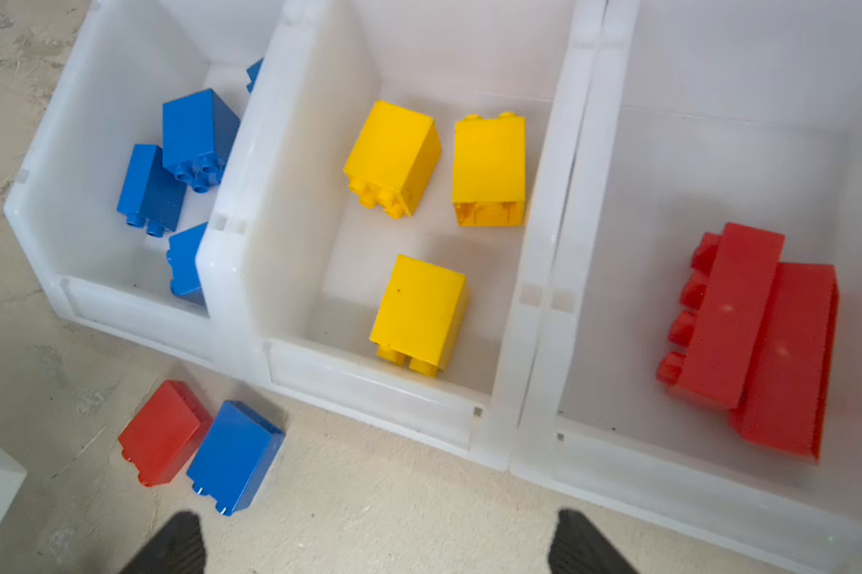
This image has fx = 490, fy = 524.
<question>Could the gripper sweep through the whole left half of the photo and hit the dark blue lego at x=149, y=201?</question>
<answer>yes</answer>
<question>If I pad the canvas so the red lego at x=169, y=428 ends up centred, which side needs no padding, left or right?</question>
<answer>right</answer>
